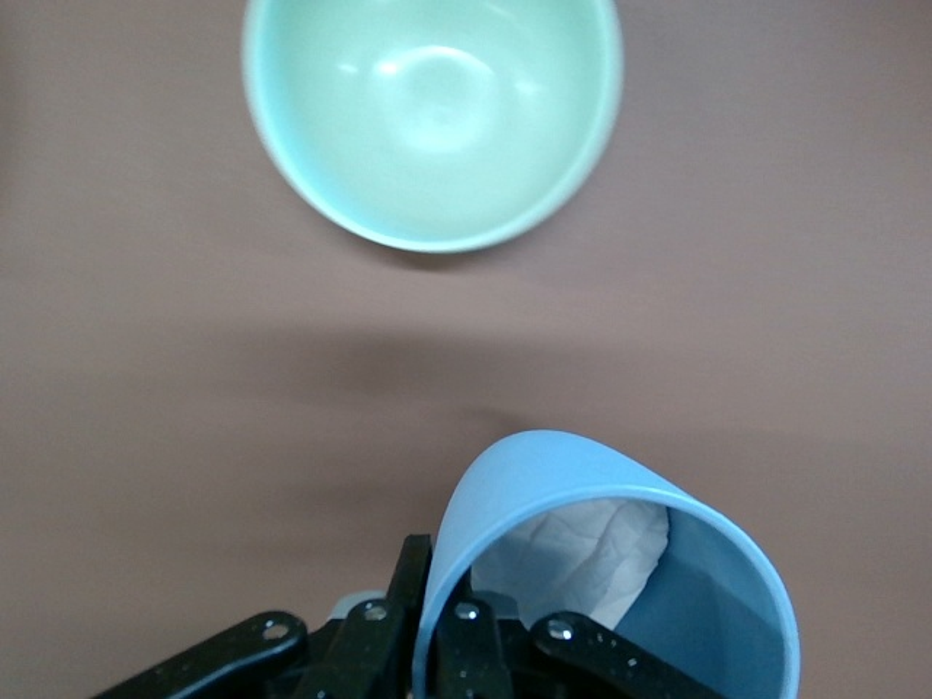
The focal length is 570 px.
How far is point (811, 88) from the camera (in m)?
0.27
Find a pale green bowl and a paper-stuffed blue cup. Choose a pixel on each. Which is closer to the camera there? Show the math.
Pale green bowl: at (434, 124), depth ≈ 25.0 cm
Paper-stuffed blue cup: at (714, 615), depth ≈ 14.5 cm
Depths: 14.5 < 25.0
Closer: paper-stuffed blue cup
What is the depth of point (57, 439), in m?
0.27
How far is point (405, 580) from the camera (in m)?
0.13
